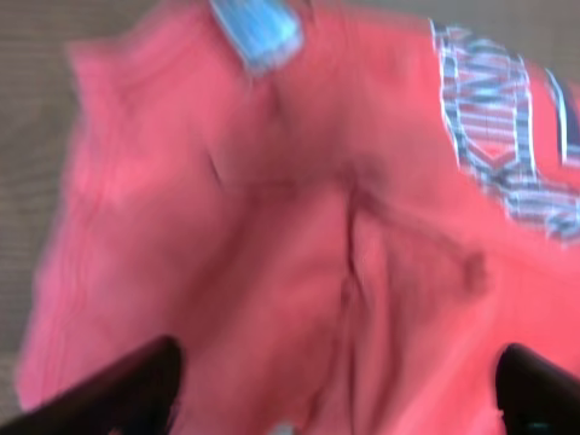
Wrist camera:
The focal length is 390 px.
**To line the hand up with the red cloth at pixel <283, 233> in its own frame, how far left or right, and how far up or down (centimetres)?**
2.9 cm left, 2.2 cm down

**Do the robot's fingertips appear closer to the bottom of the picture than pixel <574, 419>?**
no

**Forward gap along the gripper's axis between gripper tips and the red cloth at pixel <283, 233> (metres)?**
0.104 m

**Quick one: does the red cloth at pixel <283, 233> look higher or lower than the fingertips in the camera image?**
higher

